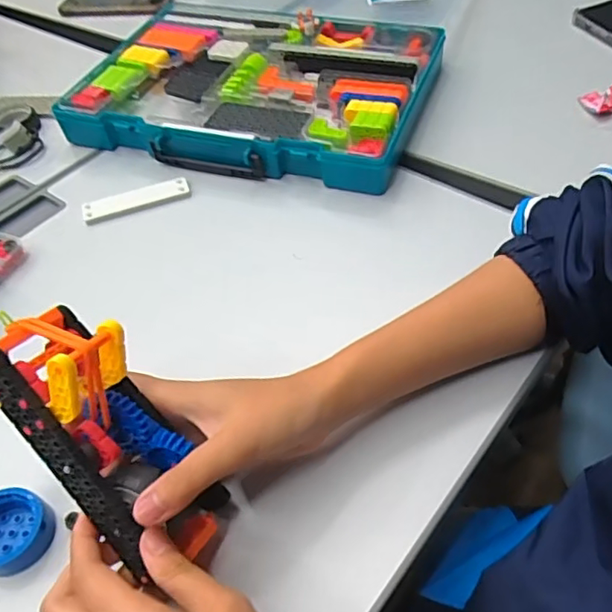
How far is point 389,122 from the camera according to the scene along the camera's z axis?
0.540 metres

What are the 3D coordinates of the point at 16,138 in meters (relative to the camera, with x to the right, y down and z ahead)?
(-0.304, -0.175, 0.630)

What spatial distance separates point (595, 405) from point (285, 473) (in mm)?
464

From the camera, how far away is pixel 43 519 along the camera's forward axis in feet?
1.172

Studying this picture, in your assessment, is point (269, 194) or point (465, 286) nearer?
point (465, 286)

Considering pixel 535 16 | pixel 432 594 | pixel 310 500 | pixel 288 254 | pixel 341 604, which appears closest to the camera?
pixel 341 604

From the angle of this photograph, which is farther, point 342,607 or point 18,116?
point 18,116

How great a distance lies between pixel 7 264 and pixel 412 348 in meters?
0.367

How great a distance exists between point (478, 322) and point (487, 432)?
0.076 meters

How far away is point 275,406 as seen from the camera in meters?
0.318

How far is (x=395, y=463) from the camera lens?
0.360m

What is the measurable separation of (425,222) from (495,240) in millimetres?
65

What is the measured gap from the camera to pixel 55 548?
35.0cm

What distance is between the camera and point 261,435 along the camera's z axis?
0.309 metres

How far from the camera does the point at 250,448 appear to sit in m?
0.305

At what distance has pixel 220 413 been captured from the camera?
315 mm

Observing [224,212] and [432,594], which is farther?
[224,212]

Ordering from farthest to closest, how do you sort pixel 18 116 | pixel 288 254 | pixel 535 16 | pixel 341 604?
pixel 535 16 > pixel 18 116 > pixel 288 254 > pixel 341 604

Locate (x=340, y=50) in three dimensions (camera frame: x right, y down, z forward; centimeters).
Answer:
(4.0, -28.3, 64.9)

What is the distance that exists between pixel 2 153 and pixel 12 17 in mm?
391

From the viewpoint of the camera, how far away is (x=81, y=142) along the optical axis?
62.1cm

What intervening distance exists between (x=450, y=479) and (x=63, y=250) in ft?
1.302

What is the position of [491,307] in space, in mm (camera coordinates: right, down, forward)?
(122, 2, 364)
